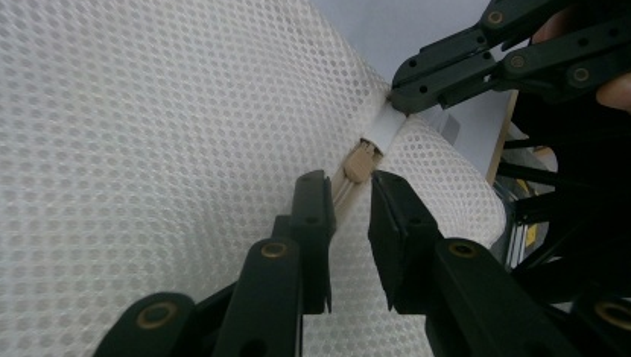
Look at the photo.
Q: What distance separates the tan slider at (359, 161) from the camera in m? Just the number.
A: 0.128
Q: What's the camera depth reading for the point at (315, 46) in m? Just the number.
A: 0.136
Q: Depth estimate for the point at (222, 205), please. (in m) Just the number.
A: 0.107
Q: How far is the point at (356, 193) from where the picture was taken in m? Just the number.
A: 0.115
